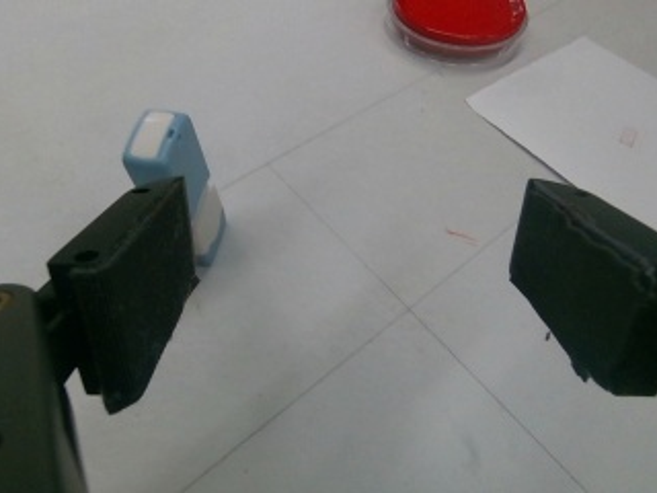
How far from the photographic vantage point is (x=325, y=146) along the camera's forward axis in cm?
21.0

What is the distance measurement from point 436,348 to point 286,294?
5.8 centimetres

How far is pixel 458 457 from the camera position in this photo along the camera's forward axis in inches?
5.52

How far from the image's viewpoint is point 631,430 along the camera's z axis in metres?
0.147

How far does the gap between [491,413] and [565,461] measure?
0.084ft

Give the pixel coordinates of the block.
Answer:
[171, 175]

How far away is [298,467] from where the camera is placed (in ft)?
0.450

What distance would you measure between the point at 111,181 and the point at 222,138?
0.053 m

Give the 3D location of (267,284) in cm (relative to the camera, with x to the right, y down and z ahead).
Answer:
(-2.3, 1.4, 17.0)

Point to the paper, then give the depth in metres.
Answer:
[639, 155], 0.212 metres

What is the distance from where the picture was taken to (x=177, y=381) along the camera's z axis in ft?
0.491

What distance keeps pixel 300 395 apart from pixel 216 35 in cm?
20.8

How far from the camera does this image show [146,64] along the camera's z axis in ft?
0.785

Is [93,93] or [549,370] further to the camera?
[93,93]

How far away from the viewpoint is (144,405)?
14.5cm

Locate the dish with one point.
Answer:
(456, 21)

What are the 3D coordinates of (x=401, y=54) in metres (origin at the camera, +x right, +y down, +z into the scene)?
(0.041, -0.108, 0.249)

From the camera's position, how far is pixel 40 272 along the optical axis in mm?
170

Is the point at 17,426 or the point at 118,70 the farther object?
the point at 118,70

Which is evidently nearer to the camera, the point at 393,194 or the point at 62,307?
the point at 62,307
